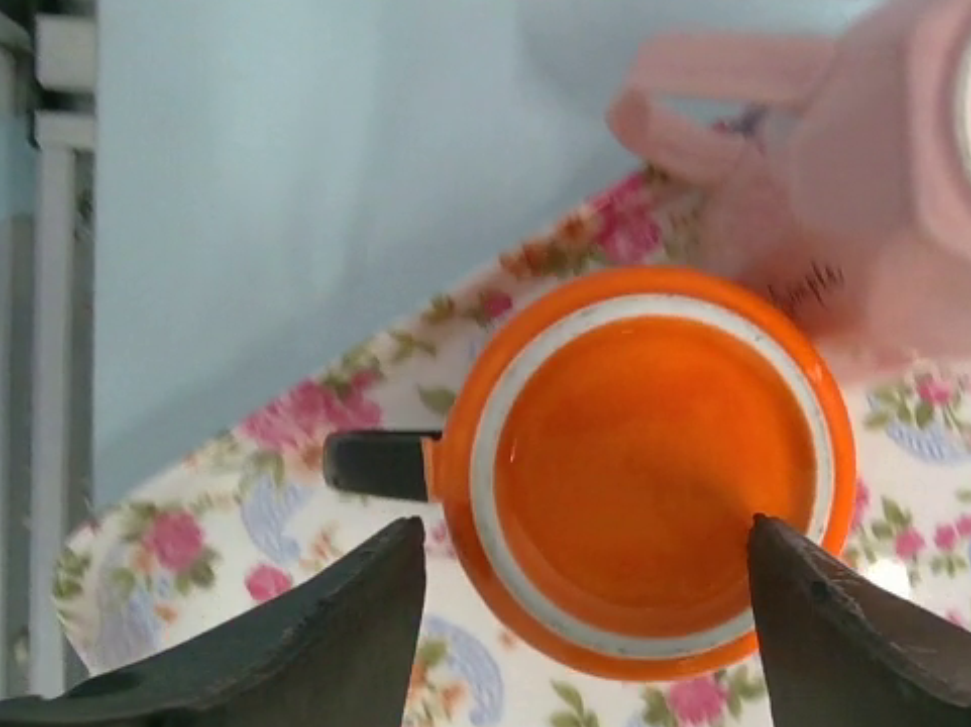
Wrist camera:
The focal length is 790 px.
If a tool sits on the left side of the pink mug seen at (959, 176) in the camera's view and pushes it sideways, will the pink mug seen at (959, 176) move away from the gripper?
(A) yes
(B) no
A

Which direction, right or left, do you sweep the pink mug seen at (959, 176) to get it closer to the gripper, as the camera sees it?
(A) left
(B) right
A

